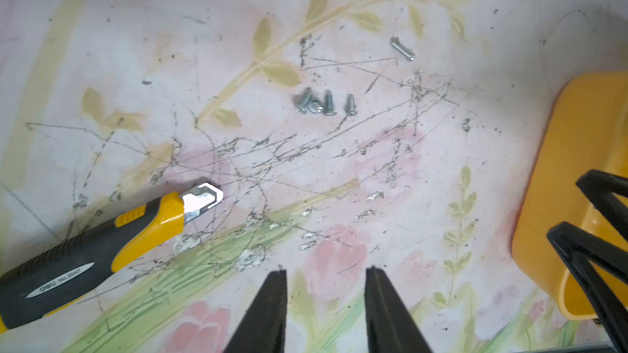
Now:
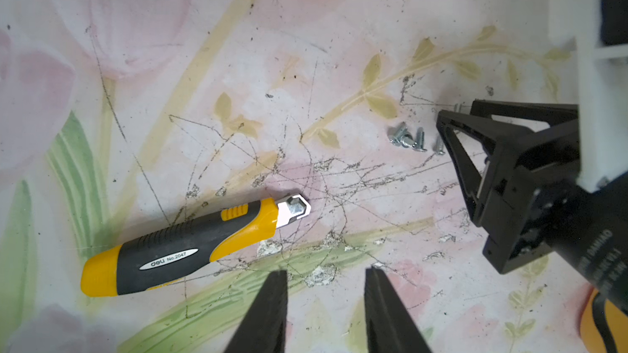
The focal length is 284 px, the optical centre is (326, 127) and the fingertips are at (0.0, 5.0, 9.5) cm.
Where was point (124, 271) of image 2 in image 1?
[7, 304]
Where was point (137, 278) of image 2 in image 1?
[26, 308]
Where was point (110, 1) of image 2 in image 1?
out of view
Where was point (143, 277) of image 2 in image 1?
[33, 306]
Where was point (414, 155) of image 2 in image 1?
[326, 120]
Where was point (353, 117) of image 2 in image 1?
[251, 90]
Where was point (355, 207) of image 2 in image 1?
[273, 184]
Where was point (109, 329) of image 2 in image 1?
out of view
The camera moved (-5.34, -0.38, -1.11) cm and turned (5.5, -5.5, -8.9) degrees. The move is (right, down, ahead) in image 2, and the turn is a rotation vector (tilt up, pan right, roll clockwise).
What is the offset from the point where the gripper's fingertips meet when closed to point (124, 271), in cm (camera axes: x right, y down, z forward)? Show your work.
Same point in image 1: (7, 304)
Lens distortion: small
Without the rotation = (7, 304) rotated by (-5.5, 5.5, 8.9) degrees = (25, 275)
Parallax in x = 25 - 124 = -99 px
Pixels from centre = 25 - 326 = -301 px
Depth = (focal length · move right - pixels from centre · move ahead) / parallax = (284 · (-5.34) - (-301) · (-1.11)) / (-99) = (-1516.56 - 334.11) / (-99) = -1850.67 / (-99) = 18.7 cm
Right of the camera ≈ -13.3 cm
Down from the camera ≈ 8.9 cm
From the fingertips = (right, down, depth) - fingertips = (-13.3, 8.9, 18.7) - (0.0, 5.0, 9.5) = (-13.3, 3.9, 9.2) cm
Between the fingers? no
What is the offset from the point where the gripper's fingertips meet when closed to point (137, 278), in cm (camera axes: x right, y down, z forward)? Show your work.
Same point in image 1: (26, 308)
Lens distortion: small
Without the rotation = (26, 308) rotated by (-5.5, 5.5, 8.9) degrees = (40, 283)
Parallax in x = 40 - 137 = -97 px
Pixels from centre = 40 - 326 = -286 px
Depth = (focal length · move right - pixels from centre · move ahead) / parallax = (284 · (-5.34) - (-286) · (-1.11)) / (-97) = (-1516.56 - 317.46) / (-97) = -1834.02 / (-97) = 18.9 cm
Right of the camera ≈ -12.6 cm
Down from the camera ≈ 9.4 cm
From the fingertips = (right, down, depth) - fingertips = (-12.6, 9.4, 18.9) - (0.0, 5.0, 9.5) = (-12.6, 4.4, 9.4) cm
Between the fingers? no
